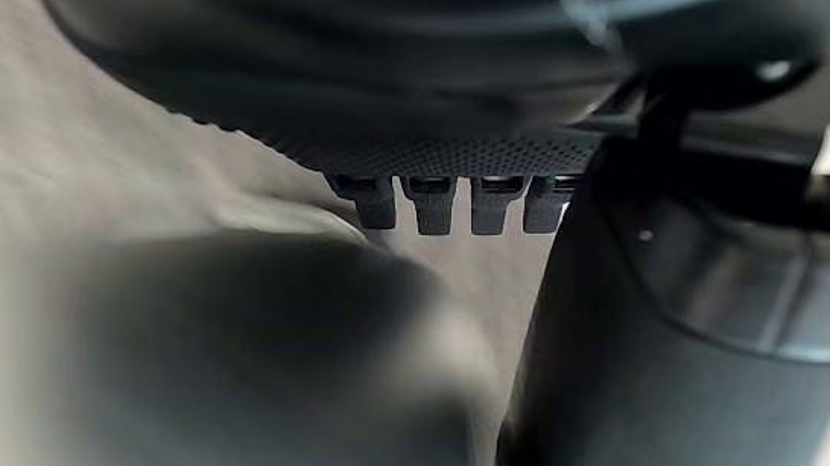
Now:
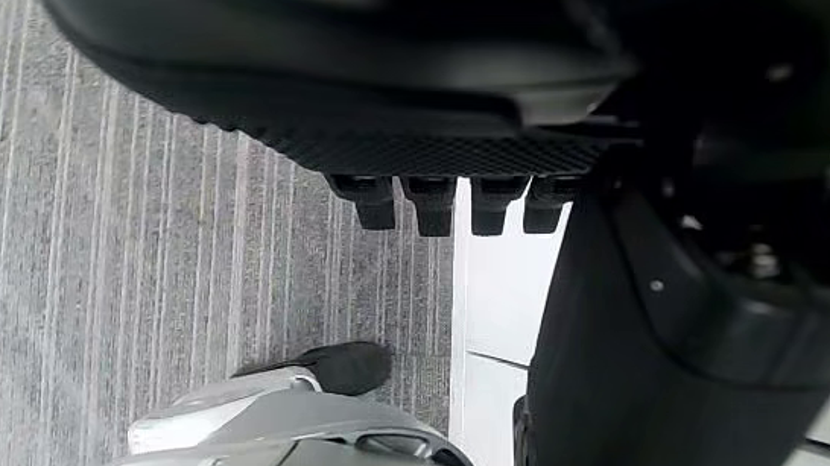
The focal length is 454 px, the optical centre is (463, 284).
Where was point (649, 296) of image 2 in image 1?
on the gripper
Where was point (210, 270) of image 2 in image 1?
hidden
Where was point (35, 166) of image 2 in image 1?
out of view
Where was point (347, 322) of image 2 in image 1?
hidden
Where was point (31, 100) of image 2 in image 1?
out of view
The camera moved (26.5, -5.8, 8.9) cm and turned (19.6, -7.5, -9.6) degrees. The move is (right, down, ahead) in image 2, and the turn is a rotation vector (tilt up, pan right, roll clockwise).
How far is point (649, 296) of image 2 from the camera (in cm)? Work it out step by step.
Match in image 1: it moves with the camera, so can't triangulate
Depth by eye ≈ 5.0 cm
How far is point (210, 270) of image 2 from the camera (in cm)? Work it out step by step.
Match in image 1: hidden, so can't triangulate
Depth by eye ≈ 55.5 cm
